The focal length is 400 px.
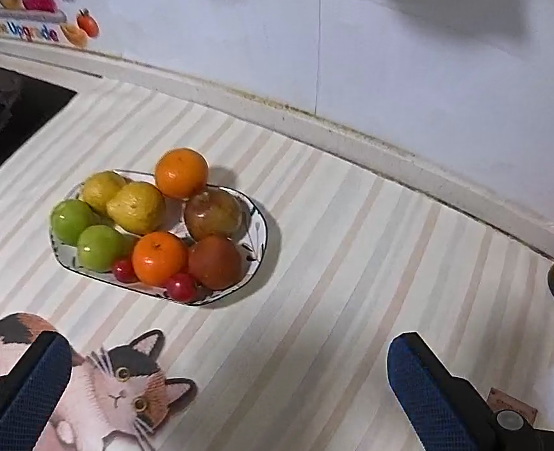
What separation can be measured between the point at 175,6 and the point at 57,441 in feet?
1.863

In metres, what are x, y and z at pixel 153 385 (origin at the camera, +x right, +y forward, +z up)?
(-0.124, 0.373, -0.166)

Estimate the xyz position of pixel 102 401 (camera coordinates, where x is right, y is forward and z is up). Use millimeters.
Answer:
(-179, 359, -188)

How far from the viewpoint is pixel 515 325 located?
1.332ft

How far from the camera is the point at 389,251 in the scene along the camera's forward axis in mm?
463

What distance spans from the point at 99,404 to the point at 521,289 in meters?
0.514

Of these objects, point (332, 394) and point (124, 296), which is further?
point (124, 296)

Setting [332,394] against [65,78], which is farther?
[65,78]

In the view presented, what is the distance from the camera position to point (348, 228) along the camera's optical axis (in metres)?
0.482

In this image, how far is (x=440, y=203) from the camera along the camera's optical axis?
504 millimetres

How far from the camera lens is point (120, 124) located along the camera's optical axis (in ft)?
1.944

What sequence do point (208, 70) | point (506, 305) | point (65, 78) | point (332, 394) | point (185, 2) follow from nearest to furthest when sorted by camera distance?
point (332, 394)
point (506, 305)
point (185, 2)
point (208, 70)
point (65, 78)

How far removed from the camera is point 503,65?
0.330 meters

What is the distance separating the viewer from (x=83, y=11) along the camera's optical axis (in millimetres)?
566

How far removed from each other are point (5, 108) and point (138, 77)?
0.258m

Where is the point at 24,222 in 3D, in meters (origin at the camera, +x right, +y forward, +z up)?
(-0.362, 0.487, 0.004)

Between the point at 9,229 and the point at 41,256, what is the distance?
8.6 cm

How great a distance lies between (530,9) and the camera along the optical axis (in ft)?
0.879

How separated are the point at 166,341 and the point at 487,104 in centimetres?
43.2

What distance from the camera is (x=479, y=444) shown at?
0.221 ft

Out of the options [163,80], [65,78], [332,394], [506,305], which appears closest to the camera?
[332,394]

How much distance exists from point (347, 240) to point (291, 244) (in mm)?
68
